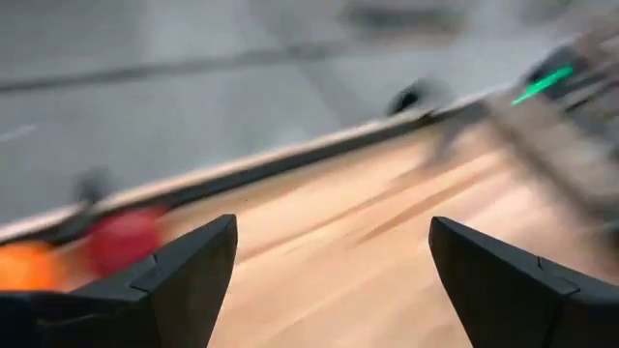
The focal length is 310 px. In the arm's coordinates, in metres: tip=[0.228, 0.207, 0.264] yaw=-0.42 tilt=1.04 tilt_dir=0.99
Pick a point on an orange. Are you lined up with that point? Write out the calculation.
Orange: at (29, 262)
Going straight down, the gripper lands: below the picture
Error right in the picture ≈ -0.210 m
Error up in the picture ≈ 0.060 m
Picture right, in the arm's axes = (cos(yaw), sin(yaw)) = (cos(-0.42), sin(-0.42)) = (0.913, -0.408)
Picture up, in the arm's axes = (-sin(yaw), cos(yaw)) = (0.408, 0.913)
Move = error right · picture right + error up · picture up = -0.210 · (0.913, -0.408) + 0.060 · (0.408, 0.913) = (-0.167, 0.140) m
Goal = tip + move = (0.228, 0.207) + (-0.167, 0.140) = (0.061, 0.347) m
Distance to move = √((-0.167)² + 0.140²) = 0.218 m
Lined up (within 0.02 m)? 0.218 ≥ 0.02, so no
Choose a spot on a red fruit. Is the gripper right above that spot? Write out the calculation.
Red fruit: at (126, 236)
Going straight down, the gripper lands: below the picture
Error right in the picture ≈ -0.137 m
Error up in the picture ≈ 0.088 m
Picture right, in the arm's axes = (cos(yaw), sin(yaw)) = (cos(-0.42), sin(-0.42)) = (0.913, -0.408)
Picture up, in the arm's axes = (-sin(yaw), cos(yaw)) = (0.408, 0.913)
Move = error right · picture right + error up · picture up = -0.137 · (0.913, -0.408) + 0.088 · (0.408, 0.913) = (-0.089, 0.136) m
Goal = tip + move = (0.228, 0.207) + (-0.089, 0.136) = (0.139, 0.343) m
Distance to move = √((-0.089)² + 0.136²) = 0.163 m
Lined up (within 0.02 m)? 0.163 ≥ 0.02, so no
